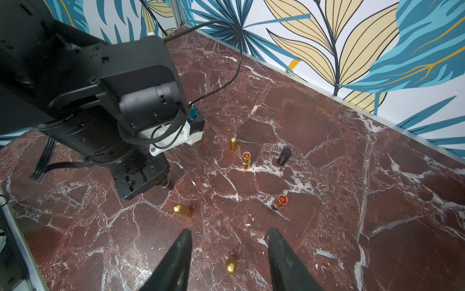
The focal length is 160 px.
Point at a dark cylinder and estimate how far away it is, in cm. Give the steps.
Pixel: (286, 153)
Edges: (280, 165), (289, 148)
Span in pixels = sqrt((289 - 280)^2 + (165 - 148)^2) = 19 px
Actual span ≈ 4.4 cm
Depth = focal length * actual span / span in pixels = 160 * 4.4 / 19 = 37.1 cm
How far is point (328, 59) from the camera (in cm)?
44.1
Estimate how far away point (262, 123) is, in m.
0.44
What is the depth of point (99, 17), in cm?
51.2
